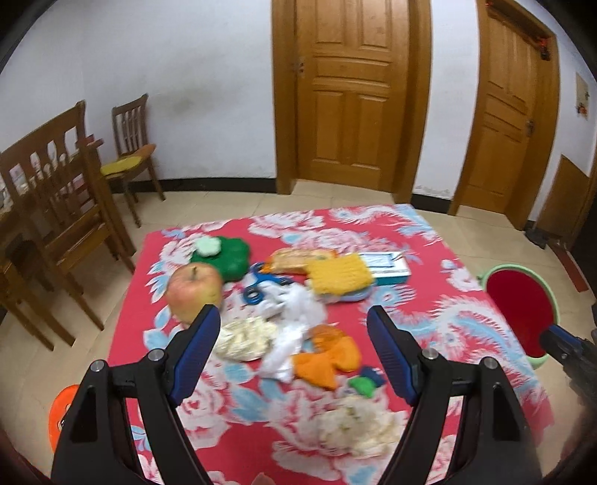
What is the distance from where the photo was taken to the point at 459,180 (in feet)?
4.281

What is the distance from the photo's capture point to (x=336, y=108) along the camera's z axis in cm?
142.0

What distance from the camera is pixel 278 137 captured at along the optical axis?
4.581ft

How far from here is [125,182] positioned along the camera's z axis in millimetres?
1189

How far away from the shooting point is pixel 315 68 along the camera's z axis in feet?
4.119

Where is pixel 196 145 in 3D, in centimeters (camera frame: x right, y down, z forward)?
(-74.7, -76.7, 150.3)

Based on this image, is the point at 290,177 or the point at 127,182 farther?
the point at 290,177

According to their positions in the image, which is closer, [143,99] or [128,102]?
[143,99]

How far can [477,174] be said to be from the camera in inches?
55.37

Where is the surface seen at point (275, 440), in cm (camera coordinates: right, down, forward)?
(-1.9, 18.2, 15.8)

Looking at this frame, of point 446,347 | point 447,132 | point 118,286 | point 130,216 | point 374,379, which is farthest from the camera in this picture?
point 130,216

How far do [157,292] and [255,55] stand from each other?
1453mm

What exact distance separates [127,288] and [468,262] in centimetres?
196.7

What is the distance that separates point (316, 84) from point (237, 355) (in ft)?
5.606

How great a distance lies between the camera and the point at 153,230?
1374mm

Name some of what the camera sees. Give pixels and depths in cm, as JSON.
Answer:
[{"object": "snack packet", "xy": [299, 259], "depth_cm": 31.7}, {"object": "apple", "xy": [194, 291], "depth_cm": 22.8}, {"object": "small green-blue wrapper", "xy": [364, 382], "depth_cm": 18.6}, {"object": "green dish", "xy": [228, 256], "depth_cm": 31.9}, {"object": "red floral tablecloth", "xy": [440, 299], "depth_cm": 27.6}, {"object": "yellow knitted cloth", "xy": [340, 276], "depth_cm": 27.0}]

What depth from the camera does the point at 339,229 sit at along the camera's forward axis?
16.01 inches

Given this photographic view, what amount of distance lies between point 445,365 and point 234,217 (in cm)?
148.4
